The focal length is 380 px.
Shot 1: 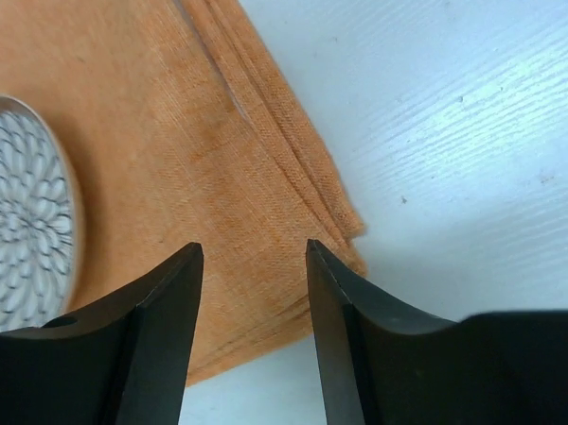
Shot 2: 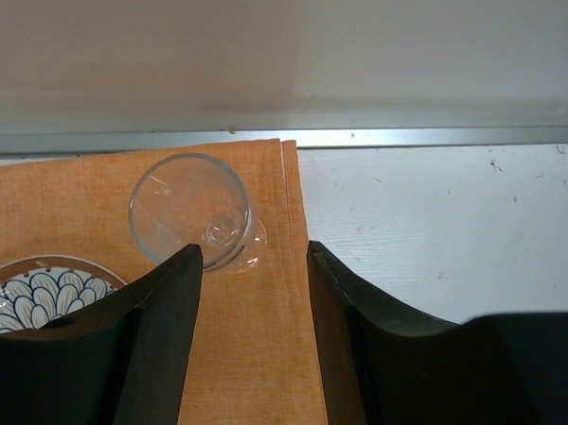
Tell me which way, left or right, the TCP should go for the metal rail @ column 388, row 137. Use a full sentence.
The lateral correction needed for the metal rail @ column 388, row 137 is to the right.
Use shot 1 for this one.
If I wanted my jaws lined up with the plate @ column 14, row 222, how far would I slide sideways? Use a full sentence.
The side-to-side move that centers the gripper on the plate @ column 14, row 222 is 21.5 cm left.
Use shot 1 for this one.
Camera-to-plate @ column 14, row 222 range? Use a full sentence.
The camera is separated from the plate @ column 14, row 222 by 32.4 cm.
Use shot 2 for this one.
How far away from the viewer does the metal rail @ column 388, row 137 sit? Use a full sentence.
The range from the camera to the metal rail @ column 388, row 137 is 41.3 cm.
